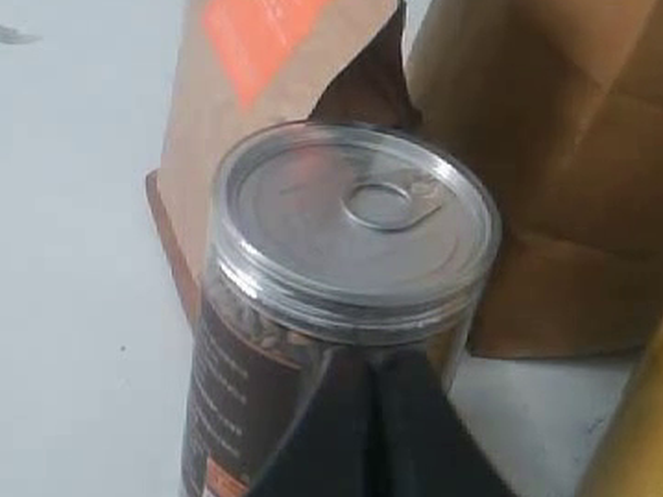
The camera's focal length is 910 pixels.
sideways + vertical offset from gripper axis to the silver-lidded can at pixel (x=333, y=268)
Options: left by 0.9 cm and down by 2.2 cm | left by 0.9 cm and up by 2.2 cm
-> left by 0.9 cm and down by 2.2 cm
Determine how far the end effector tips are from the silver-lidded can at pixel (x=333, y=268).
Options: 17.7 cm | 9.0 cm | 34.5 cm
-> 9.0 cm
